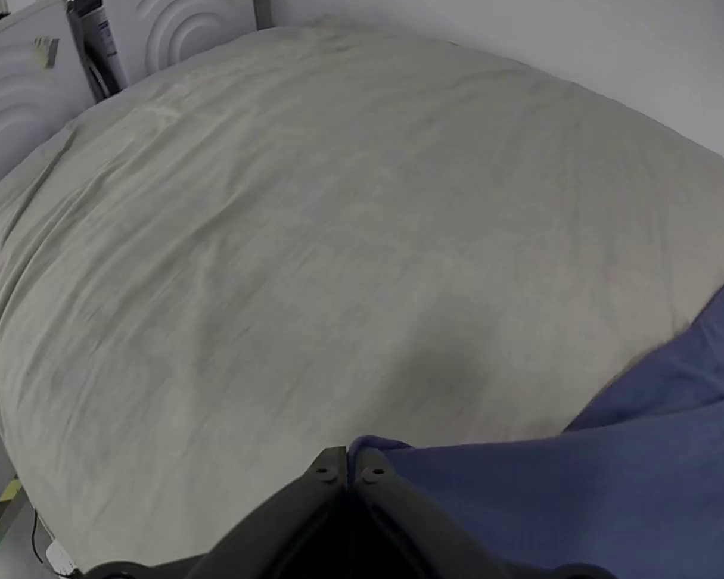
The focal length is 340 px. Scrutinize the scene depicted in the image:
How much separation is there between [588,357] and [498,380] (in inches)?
2.83

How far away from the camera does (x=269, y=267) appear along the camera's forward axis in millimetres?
232

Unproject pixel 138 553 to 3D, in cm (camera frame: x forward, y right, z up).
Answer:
(11.6, -11.9, -14.0)

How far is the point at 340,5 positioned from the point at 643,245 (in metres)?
1.173

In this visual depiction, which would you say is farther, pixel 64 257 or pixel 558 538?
pixel 64 257

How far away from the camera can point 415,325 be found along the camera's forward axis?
205 millimetres

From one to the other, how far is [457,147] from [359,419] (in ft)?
0.967

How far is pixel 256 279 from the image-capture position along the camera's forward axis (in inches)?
8.88

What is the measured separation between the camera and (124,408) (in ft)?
0.545

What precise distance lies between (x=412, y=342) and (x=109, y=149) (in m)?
0.491

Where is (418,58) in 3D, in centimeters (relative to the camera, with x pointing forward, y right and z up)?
(58.4, 11.7, 47.2)

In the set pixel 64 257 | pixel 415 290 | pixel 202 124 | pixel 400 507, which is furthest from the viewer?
pixel 202 124

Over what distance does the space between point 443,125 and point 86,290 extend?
0.407 metres

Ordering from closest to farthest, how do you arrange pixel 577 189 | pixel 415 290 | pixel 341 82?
pixel 415 290 < pixel 577 189 < pixel 341 82

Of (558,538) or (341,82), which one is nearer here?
(558,538)

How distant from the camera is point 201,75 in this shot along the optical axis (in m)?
0.541

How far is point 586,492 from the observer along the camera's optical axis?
13.6cm

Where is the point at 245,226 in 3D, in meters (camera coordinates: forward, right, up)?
(0.258, -0.093, 0.051)

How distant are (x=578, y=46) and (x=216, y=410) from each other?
1098 millimetres

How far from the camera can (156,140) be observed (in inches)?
14.42

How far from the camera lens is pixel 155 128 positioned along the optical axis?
1.283 ft

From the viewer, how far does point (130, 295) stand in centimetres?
21.7

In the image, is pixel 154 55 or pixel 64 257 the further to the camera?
pixel 154 55
